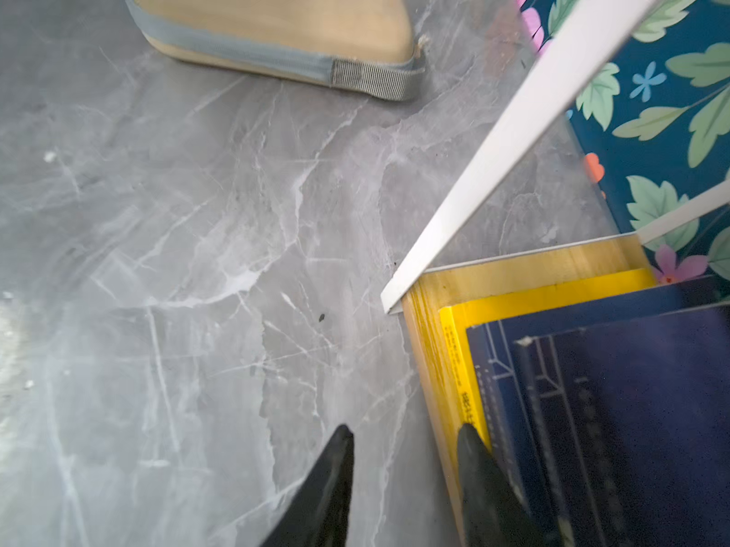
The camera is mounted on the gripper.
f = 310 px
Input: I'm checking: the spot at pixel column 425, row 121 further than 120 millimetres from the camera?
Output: yes
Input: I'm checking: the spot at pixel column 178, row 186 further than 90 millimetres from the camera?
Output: yes
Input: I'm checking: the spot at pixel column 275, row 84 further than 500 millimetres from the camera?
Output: no
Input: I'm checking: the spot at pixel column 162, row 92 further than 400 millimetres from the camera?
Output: no
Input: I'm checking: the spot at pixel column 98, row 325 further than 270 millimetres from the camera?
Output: no
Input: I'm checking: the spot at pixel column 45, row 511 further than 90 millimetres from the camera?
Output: yes
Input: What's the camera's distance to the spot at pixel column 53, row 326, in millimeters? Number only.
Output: 158
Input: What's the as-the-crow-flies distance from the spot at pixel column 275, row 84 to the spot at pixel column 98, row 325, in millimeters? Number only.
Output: 175
